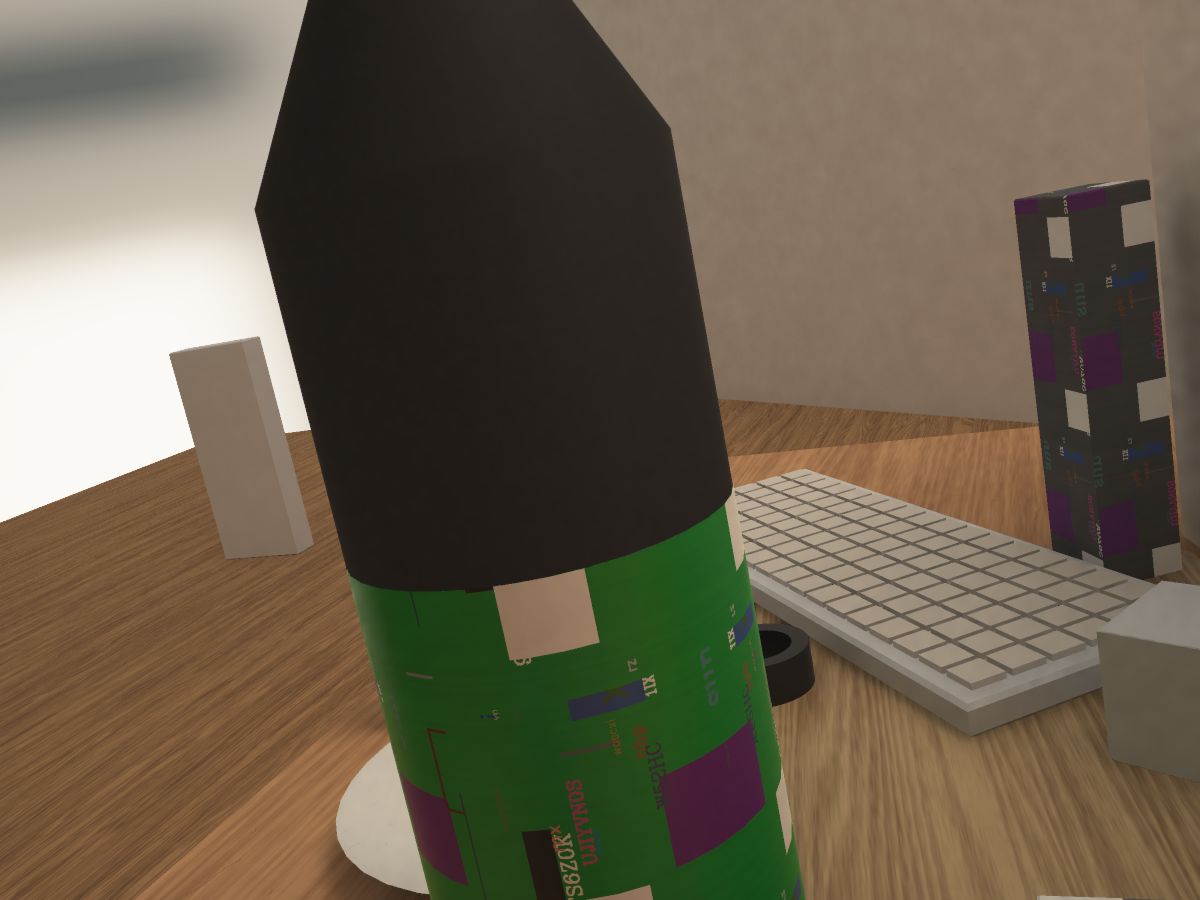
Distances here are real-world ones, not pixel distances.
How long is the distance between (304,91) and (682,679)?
134 millimetres

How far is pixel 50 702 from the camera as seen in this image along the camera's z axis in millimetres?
2598

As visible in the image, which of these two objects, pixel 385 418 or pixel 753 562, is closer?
pixel 385 418

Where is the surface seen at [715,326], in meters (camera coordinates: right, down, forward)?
(0.475, -0.508, 4.537)

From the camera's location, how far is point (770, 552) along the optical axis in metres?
0.61

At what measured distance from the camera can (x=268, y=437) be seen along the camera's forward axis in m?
3.41

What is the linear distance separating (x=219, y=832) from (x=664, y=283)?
0.36 metres

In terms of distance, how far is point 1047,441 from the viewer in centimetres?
54.7

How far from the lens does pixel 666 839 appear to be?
221 mm

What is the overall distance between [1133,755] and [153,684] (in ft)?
8.40

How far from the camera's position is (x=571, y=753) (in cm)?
21.4

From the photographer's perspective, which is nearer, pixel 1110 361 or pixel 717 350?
pixel 1110 361

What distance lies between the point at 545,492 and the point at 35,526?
17.311 ft

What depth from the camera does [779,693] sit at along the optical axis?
47.2cm

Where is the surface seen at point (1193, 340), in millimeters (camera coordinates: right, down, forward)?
(278, -51, 516)

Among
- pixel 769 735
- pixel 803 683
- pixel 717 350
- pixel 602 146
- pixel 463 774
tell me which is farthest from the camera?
pixel 717 350

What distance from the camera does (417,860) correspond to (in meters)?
0.39
